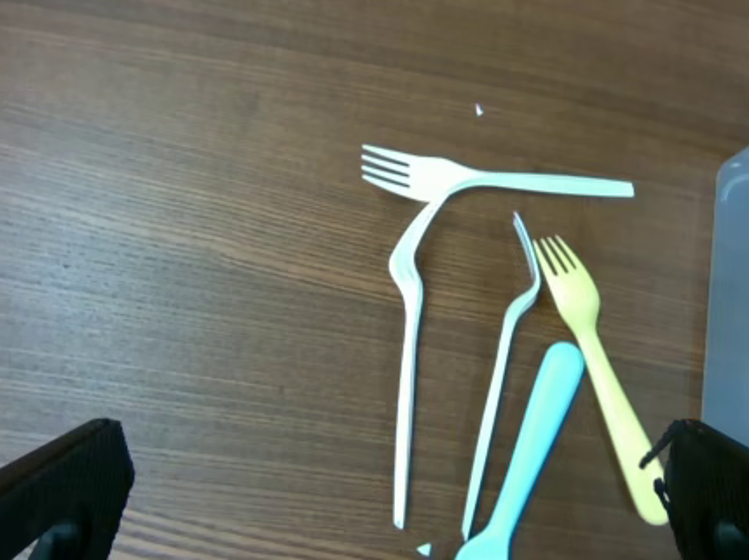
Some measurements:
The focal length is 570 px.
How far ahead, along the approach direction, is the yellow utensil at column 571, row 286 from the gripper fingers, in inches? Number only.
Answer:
8.0
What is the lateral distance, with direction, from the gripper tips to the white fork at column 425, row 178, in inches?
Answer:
right 0.5
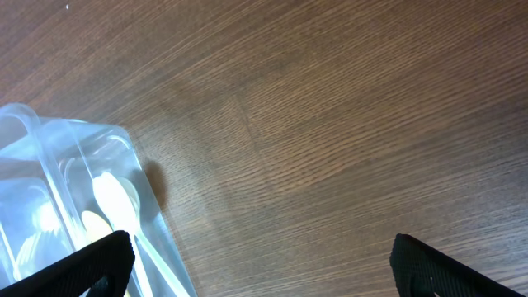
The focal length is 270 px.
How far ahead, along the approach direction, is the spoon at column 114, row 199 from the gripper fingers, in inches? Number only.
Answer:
5.5
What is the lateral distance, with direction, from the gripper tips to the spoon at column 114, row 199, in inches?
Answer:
left 5.6
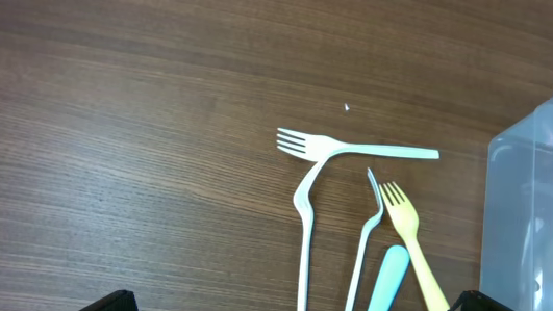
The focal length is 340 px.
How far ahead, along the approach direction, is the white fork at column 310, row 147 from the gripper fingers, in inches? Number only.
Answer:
9.4
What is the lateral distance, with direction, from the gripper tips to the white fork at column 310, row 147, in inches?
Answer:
right 0.4
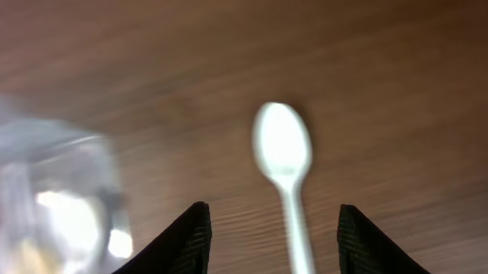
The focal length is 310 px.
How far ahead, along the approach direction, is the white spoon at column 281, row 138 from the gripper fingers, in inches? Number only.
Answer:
5.5
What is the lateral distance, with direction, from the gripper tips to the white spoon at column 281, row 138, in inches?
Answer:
right 0.2
